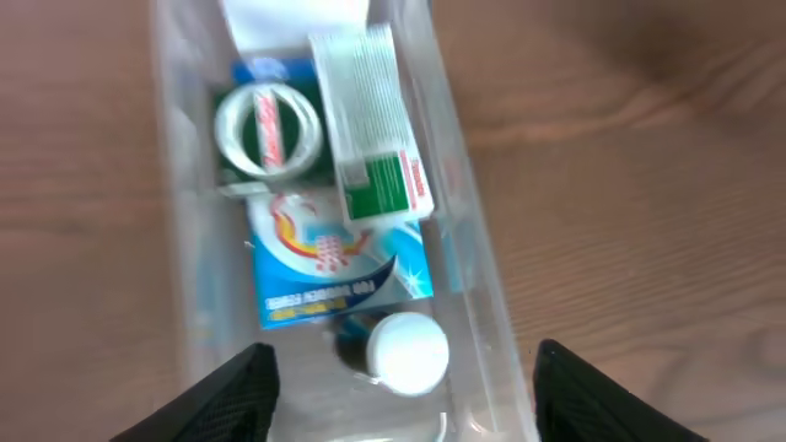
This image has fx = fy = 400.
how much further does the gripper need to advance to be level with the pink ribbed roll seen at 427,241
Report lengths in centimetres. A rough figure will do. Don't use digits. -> pink ribbed roll not visible
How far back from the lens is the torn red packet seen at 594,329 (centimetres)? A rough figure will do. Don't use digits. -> can't see any torn red packet
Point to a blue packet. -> 340,270
